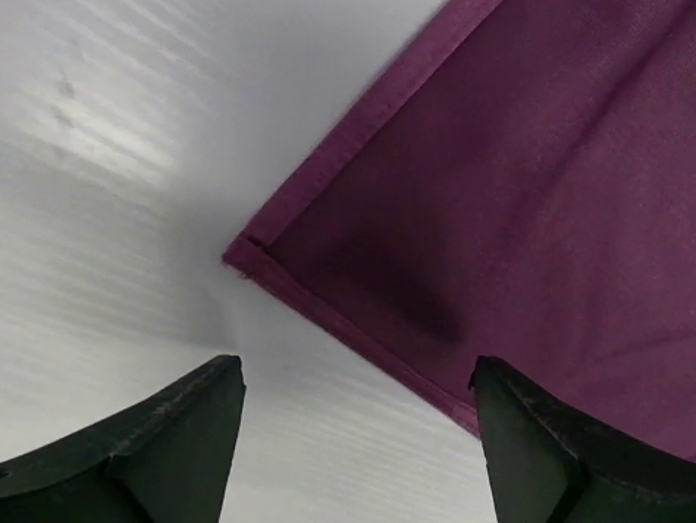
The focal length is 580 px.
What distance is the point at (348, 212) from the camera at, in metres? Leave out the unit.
0.146
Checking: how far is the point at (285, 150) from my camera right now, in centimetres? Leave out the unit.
14.0
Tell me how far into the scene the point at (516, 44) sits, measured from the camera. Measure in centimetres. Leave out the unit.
13.2
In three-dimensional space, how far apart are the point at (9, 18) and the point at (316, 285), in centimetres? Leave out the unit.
8.8
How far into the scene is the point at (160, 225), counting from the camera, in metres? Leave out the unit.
0.145
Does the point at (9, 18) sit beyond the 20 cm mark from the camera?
no
